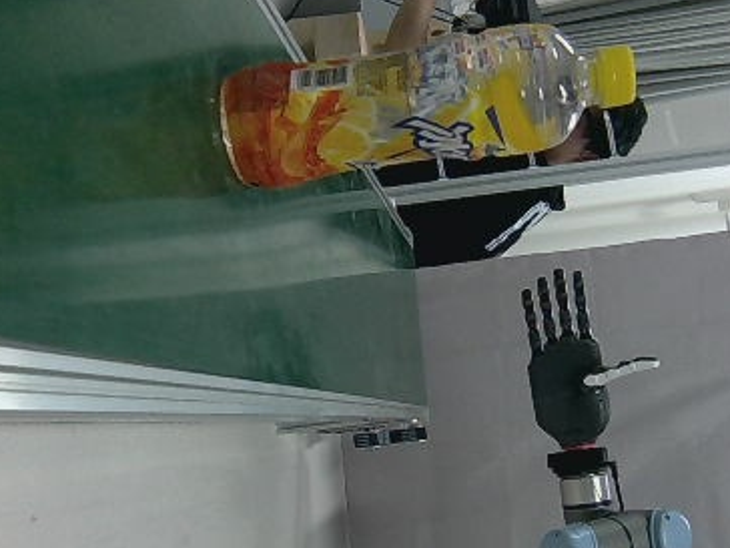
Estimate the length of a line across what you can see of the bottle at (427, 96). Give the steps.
Actual size ≈ 5.7 cm
Endpoints: (421, 47), (436, 155)
Apparent size = √((436 − 421)² + (155 − 47)²) = 109 px
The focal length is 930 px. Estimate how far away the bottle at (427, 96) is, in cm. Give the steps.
Distance from the camera = focal length × actual size / apparent size = 930 × 5.7 / 109 = 48.6 cm
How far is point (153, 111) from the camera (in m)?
0.392
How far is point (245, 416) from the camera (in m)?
0.495
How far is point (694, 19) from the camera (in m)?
2.715
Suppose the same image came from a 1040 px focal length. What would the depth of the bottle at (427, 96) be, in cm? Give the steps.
Distance from the camera = focal length × actual size / apparent size = 1040 × 5.7 / 109 = 54.4 cm
